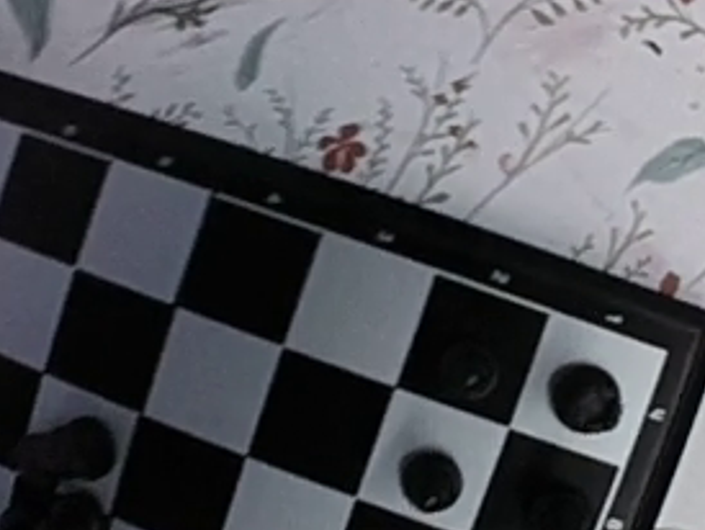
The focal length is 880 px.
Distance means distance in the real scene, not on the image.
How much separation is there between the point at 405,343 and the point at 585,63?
95 mm

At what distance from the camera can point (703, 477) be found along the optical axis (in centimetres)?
23.1

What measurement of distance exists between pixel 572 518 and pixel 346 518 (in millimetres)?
60

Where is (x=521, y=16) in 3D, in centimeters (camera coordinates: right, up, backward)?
(4.8, 7.2, -24.3)

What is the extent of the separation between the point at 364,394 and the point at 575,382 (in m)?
0.055

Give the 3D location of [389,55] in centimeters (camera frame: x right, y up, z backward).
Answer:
(1.0, 6.0, -24.8)

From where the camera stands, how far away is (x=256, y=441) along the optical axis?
9.13 inches

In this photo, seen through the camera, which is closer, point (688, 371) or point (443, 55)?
point (688, 371)

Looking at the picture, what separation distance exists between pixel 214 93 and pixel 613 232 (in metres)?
0.122

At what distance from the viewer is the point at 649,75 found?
23.8 cm

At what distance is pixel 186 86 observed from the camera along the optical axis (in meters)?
0.256

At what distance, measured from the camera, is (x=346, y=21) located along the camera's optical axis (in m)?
0.250

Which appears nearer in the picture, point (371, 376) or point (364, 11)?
point (371, 376)

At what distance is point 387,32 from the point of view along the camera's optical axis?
0.815 feet

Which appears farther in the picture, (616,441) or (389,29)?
(389,29)

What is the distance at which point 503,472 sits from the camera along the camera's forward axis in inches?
8.76

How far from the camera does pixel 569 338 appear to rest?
22.2 cm

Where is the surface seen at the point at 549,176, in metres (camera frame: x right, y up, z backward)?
(0.055, 0.025, -0.241)

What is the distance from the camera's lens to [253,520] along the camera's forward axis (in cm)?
23.1

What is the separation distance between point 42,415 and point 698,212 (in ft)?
0.644

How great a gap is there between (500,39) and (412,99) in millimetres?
31
